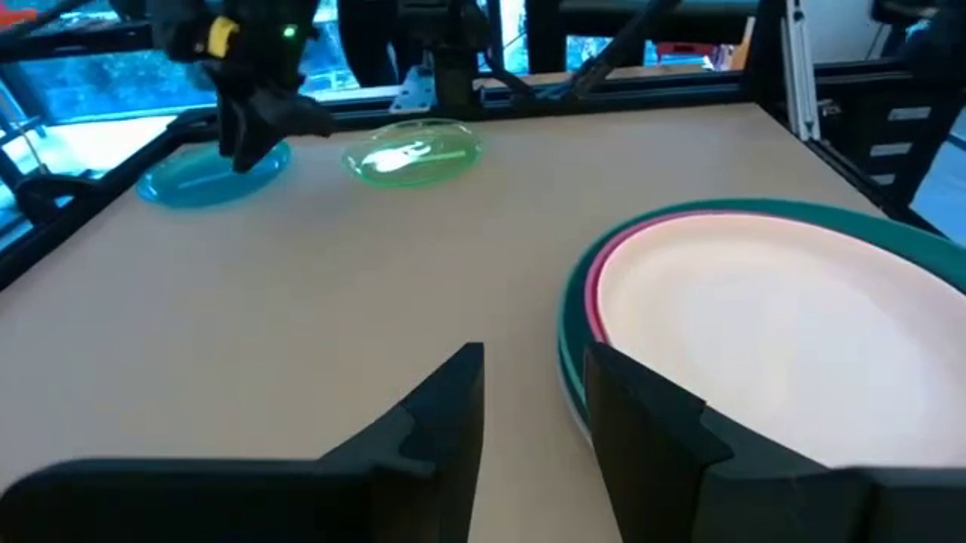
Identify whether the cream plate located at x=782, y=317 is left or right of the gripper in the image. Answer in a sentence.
To center on the cream plate located at x=782, y=317, the arm must translate right.
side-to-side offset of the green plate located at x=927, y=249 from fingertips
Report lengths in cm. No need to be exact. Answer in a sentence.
Lining my fingers up with the green plate located at x=927, y=249 takes a sideways move of 25 centimetres right.
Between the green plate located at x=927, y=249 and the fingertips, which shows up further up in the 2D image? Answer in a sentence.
In the 2D image, the green plate located at x=927, y=249 appears further up.
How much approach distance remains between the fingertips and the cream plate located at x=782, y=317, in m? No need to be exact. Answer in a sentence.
In the pointing direction, the distance still to close between the jaws and the cream plate located at x=782, y=317 is 0.15 metres.
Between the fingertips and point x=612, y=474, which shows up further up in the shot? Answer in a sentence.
In the shot, the fingertips appear further up.
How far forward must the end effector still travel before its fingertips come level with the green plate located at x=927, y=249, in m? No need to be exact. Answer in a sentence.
The fingertips would come level with the green plate located at x=927, y=249 after a forward move of 0.18 metres.
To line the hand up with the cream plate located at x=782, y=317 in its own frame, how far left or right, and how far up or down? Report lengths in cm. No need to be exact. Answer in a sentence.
The sideways and vertical offset from the gripper's axis to the cream plate located at x=782, y=317 is 15 centimetres right and 6 centimetres down.
